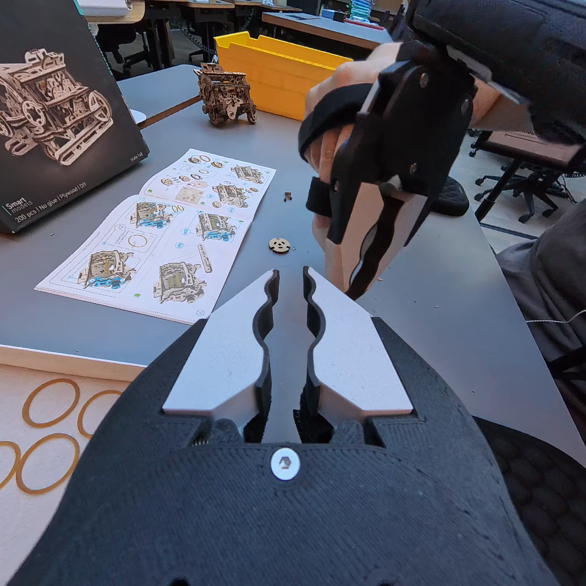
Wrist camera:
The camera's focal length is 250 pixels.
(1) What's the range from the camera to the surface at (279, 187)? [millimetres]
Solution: 369 mm
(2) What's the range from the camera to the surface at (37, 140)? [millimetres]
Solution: 227 mm
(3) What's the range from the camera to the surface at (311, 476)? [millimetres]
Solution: 48 mm
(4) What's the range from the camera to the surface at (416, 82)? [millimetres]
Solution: 122 mm
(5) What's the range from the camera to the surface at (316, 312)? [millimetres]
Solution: 100 mm
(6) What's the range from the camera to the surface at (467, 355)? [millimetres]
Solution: 232 mm
